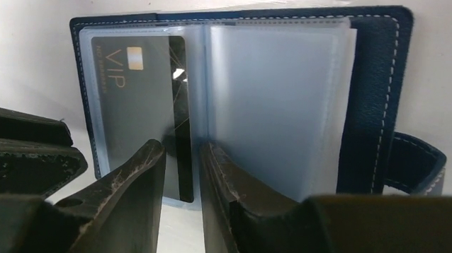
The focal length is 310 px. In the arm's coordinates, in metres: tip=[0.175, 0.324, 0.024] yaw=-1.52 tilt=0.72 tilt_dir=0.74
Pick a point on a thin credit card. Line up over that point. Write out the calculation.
Thin credit card: at (139, 61)
Where the gripper would land: (183, 146)
Error right in the picture ≈ -0.025 m
Error up in the picture ≈ 0.039 m
Picture right, in the arm's axes = (cos(yaw), sin(yaw)) = (cos(-1.52), sin(-1.52)) = (0.051, -0.999)
Picture up, in the arm's axes = (-sin(yaw), cos(yaw)) = (0.999, 0.051)
Move = error right × picture right + error up × picture up = -0.025 × (0.051, -0.999) + 0.039 × (0.999, 0.051) = (0.038, 0.027) m
Target = tip + move = (0.175, 0.324) + (0.038, 0.027) = (0.213, 0.351) m
Length of the move = √(0.038² + 0.027²) = 0.047 m
Lined up before the move (within 0.02 m)? 0.047 ≥ 0.02, so no
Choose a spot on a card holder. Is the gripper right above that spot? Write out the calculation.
Card holder: at (369, 169)
Where the gripper would land: (183, 146)
Error right in the picture ≈ 0.079 m
Error up in the picture ≈ 0.008 m (measured parallel to the ground, though from here the point appears below the landing spot)
Picture right, in the arm's axes = (cos(yaw), sin(yaw)) = (cos(-1.52), sin(-1.52)) = (0.051, -0.999)
Picture up, in the arm's axes = (-sin(yaw), cos(yaw)) = (0.999, 0.051)
Move = error right × picture right + error up × picture up = 0.079 × (0.051, -0.999) + 0.008 × (0.999, 0.051) = (0.012, -0.079) m
Target = tip + move = (0.175, 0.324) + (0.012, -0.079) = (0.187, 0.245) m
Length of the move = √(0.012² + (-0.079)²) = 0.080 m
Lined up (within 0.02 m)? 0.080 ≥ 0.02, so no
